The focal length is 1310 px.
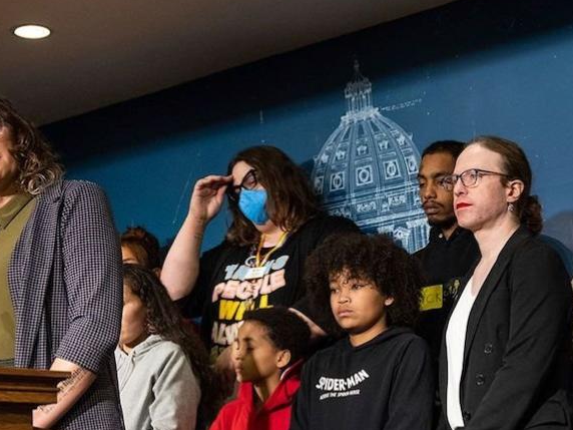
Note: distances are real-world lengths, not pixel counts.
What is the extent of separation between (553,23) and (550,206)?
72 cm

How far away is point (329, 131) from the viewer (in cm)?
583

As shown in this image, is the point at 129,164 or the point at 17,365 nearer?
the point at 17,365

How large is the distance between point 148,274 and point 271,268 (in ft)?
1.57

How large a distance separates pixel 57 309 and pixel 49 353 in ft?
0.33

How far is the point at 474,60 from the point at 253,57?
1255 mm

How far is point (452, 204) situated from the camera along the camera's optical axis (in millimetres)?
4796

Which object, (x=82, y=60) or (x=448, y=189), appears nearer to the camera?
(x=448, y=189)

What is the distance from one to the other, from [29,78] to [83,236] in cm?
374

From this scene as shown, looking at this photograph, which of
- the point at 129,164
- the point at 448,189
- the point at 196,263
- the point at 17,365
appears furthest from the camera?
the point at 129,164

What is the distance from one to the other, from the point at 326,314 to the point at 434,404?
2.41ft

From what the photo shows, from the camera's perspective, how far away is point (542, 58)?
5.04m

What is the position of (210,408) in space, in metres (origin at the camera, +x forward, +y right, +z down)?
(5.10, -0.29, 0.74)

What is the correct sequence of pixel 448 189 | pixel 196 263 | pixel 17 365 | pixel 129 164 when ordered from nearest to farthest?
pixel 17 365 < pixel 448 189 < pixel 196 263 < pixel 129 164

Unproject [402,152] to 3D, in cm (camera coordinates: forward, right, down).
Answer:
(548, 48, -26)

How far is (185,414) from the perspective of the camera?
4.83 meters

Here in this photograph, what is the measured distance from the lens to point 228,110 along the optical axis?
248 inches

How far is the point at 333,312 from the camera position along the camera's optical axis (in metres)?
4.41

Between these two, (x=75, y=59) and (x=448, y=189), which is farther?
(x=75, y=59)

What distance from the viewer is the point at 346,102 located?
579cm

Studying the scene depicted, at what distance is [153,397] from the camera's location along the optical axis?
4812 millimetres

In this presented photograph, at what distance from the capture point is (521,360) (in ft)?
11.8

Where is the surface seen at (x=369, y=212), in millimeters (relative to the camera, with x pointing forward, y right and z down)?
(5594, 351, -9)
